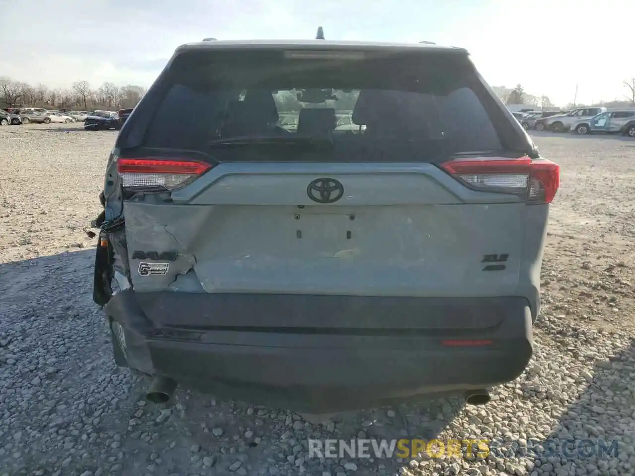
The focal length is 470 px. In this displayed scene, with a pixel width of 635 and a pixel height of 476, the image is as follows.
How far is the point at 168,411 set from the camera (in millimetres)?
2709

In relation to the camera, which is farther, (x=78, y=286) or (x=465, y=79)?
(x=78, y=286)

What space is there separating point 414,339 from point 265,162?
0.94 metres

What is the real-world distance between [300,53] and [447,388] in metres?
1.62

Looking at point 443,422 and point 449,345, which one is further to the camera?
point 443,422

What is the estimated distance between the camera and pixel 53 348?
3373 millimetres

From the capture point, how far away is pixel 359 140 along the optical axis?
1991 mm

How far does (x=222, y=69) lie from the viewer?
2.17 m

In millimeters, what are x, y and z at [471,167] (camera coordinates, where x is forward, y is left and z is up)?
(1906, -626, 287)

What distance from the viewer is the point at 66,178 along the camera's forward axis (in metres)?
11.3

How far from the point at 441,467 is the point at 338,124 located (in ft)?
5.85

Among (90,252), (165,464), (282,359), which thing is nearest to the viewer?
(282,359)

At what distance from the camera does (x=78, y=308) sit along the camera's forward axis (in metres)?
4.00

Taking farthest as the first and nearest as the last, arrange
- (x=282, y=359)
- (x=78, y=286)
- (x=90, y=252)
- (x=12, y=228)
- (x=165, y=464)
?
(x=12, y=228) → (x=90, y=252) → (x=78, y=286) → (x=165, y=464) → (x=282, y=359)

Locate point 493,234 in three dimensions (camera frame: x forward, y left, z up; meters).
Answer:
(1.96, -0.74, 0.01)

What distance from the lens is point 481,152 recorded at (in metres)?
1.98

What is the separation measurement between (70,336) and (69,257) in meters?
2.02

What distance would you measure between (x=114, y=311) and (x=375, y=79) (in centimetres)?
159

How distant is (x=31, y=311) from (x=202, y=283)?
2.72 meters

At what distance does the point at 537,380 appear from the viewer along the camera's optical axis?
9.88 feet

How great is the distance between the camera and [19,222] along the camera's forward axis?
6.89m

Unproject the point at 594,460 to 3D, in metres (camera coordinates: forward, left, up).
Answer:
(2.37, -1.40, -1.12)

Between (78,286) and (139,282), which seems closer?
(139,282)
